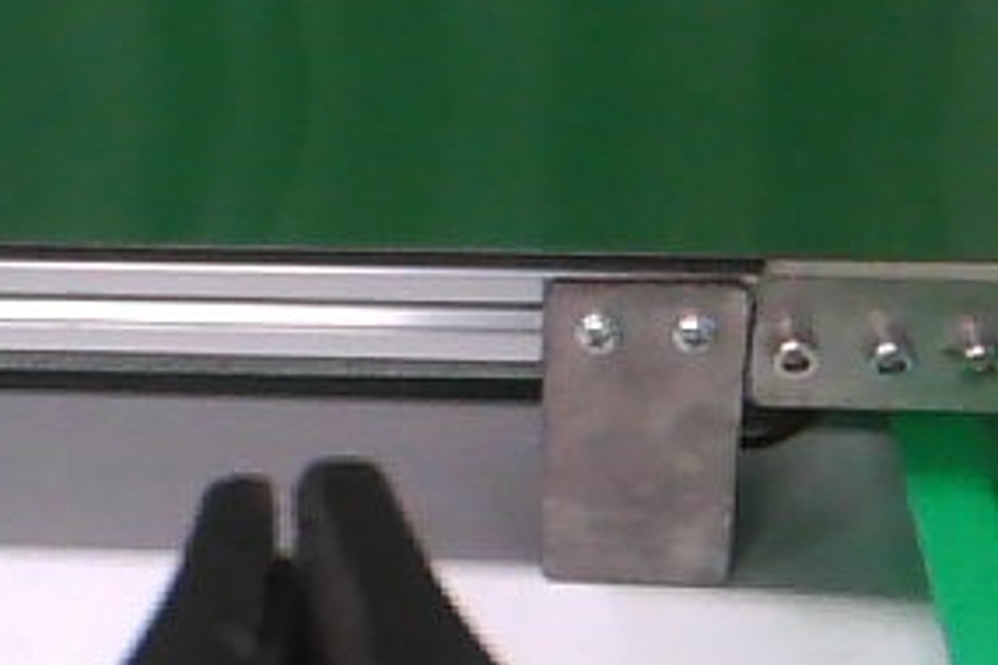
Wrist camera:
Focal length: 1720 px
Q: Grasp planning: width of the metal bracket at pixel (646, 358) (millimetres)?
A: Close to 33 millimetres.
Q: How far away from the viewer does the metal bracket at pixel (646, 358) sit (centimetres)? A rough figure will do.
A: 29 centimetres, roughly.
